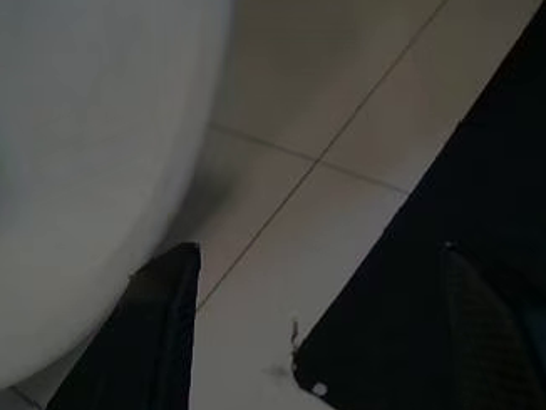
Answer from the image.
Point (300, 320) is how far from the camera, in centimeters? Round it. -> 85 centimeters
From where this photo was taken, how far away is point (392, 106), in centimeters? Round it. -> 103 centimeters
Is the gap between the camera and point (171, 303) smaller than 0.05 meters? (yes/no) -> no
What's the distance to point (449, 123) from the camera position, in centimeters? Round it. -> 98 centimeters
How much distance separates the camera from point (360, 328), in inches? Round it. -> 32 inches
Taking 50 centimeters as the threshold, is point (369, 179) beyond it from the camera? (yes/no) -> yes
